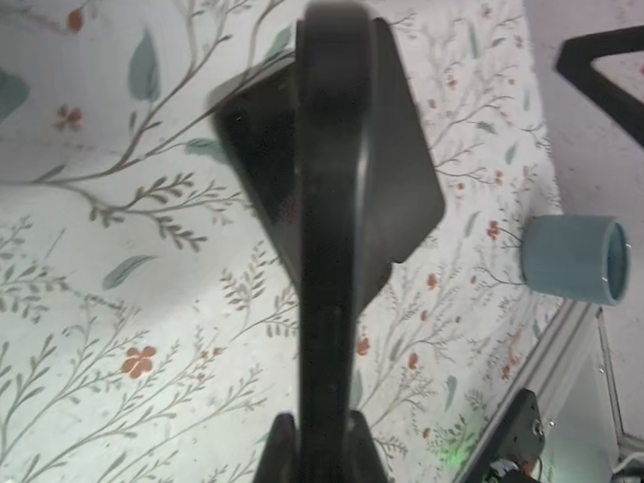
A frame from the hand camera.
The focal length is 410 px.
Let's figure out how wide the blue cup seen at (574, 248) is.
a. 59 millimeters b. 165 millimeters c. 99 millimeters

c. 99 millimeters

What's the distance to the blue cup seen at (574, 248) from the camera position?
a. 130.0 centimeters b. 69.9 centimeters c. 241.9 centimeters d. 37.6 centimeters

d. 37.6 centimeters

